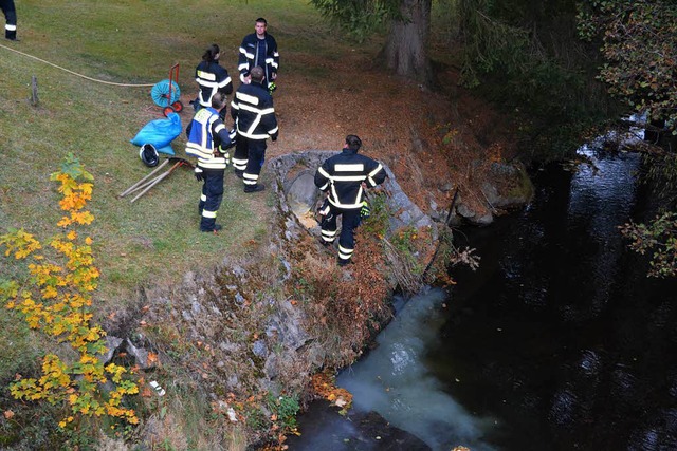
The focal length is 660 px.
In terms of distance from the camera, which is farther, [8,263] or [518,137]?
[518,137]

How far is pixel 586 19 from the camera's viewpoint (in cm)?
1209

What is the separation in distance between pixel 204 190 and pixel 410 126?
729 cm

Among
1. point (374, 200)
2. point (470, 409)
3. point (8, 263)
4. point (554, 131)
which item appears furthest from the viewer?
point (554, 131)

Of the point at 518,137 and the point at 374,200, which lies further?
the point at 518,137

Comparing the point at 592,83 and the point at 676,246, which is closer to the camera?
the point at 676,246

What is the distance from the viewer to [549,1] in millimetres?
15414

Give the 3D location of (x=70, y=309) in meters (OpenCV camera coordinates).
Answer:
(-3.05, 0.96, 7.54)

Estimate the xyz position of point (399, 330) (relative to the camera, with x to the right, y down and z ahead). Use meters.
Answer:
(1.08, 1.86, 11.80)

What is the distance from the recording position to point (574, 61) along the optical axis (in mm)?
15422

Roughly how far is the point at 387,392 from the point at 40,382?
511 centimetres

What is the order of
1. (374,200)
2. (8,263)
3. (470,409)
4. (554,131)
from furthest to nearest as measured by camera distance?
(554,131)
(374,200)
(470,409)
(8,263)

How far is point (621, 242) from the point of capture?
49.7ft

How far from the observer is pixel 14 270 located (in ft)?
26.6

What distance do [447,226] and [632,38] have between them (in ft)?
18.3

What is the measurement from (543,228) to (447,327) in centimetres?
510

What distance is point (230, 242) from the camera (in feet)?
33.1

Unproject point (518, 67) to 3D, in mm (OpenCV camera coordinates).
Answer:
(3978, -3500, 14641)

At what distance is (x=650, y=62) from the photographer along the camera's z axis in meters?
10.1

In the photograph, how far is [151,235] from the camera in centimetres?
966

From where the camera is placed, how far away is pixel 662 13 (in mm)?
10516

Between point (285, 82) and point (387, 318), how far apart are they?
7384 millimetres

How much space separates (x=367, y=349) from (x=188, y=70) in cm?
897
